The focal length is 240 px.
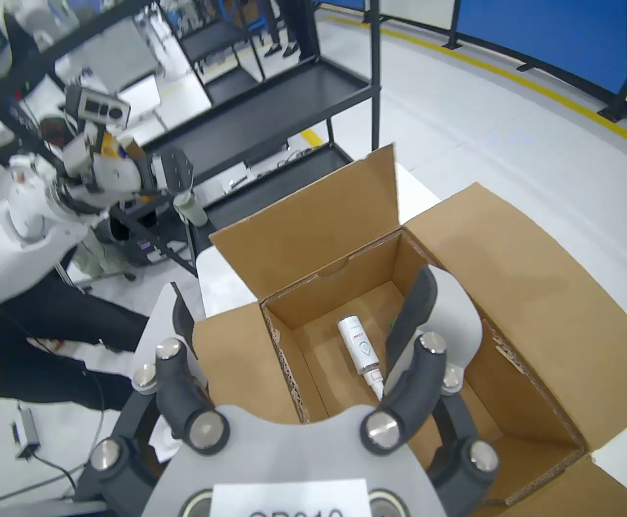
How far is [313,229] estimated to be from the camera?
29.3 centimetres

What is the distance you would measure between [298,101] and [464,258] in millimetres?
646

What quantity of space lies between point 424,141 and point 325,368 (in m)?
1.658

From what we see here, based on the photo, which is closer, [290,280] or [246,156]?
[290,280]

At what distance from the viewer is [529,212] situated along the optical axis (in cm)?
114.6

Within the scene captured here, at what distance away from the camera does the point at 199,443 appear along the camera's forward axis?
0.184 ft

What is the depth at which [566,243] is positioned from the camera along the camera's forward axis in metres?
1.028

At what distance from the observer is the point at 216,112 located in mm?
752

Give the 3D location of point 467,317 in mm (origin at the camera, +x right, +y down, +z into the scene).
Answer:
(54, 22, 79)

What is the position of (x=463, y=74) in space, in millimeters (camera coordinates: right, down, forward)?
(1291, -1502, 1876)

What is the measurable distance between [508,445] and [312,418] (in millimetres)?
256

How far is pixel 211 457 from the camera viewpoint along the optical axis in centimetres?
5.6

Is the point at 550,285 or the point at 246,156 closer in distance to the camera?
the point at 550,285

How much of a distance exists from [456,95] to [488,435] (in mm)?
2231

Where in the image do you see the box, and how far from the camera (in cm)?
(313, 235), 29.9 cm

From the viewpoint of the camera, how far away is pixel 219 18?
1422 mm

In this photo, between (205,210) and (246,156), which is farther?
(205,210)

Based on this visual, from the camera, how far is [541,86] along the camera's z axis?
1620 millimetres
